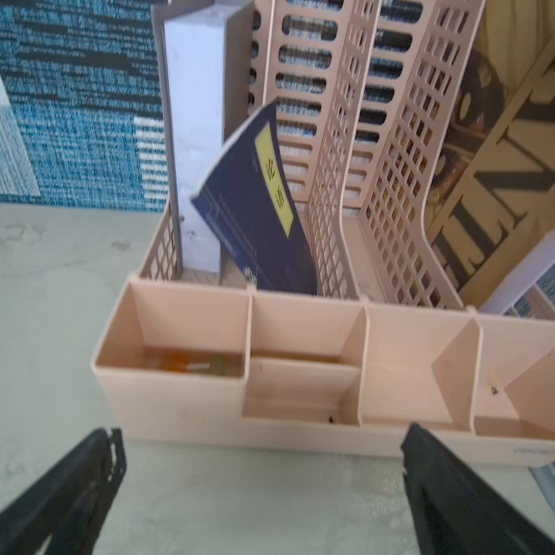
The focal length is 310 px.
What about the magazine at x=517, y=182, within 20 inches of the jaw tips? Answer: yep
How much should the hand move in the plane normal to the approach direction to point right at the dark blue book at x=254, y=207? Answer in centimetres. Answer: The alignment correction needed for the dark blue book at x=254, y=207 in the tool frame is 0.7 centimetres to the left and 2.6 centimetres up.
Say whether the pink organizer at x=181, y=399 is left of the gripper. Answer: yep
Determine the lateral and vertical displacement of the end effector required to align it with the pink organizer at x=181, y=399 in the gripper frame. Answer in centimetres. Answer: To center the pink organizer at x=181, y=399 on the tool axis, the gripper moves 4.7 centimetres to the left and 5.5 centimetres down.
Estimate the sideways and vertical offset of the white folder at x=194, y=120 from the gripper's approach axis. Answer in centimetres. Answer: To line the gripper up with the white folder at x=194, y=120 in its own frame, it should move 5.5 centimetres to the left and 8.0 centimetres up.
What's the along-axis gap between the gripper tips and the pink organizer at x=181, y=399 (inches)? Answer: I'd say 2.8 inches.
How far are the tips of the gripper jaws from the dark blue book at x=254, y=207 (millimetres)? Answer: Around 172 millimetres to the dark blue book at x=254, y=207.
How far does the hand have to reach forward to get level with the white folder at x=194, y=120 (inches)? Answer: 8.3 inches from the fingertips.
